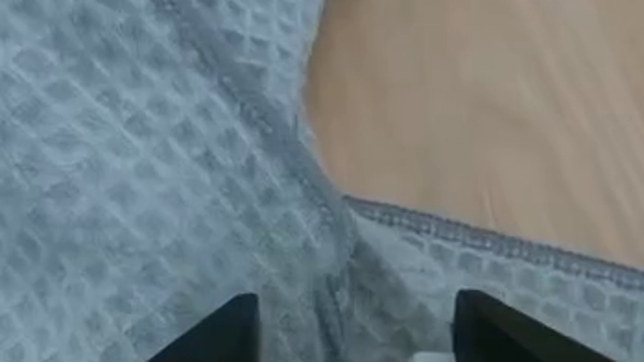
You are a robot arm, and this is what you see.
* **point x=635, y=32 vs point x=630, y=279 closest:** point x=630, y=279
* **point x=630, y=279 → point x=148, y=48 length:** 0.12 m
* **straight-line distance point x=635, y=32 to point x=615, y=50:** 0.01 m
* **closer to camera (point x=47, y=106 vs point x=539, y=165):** point x=47, y=106
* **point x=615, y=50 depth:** 0.18 m
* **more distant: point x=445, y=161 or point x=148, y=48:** point x=445, y=161
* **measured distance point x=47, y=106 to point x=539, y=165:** 0.12 m
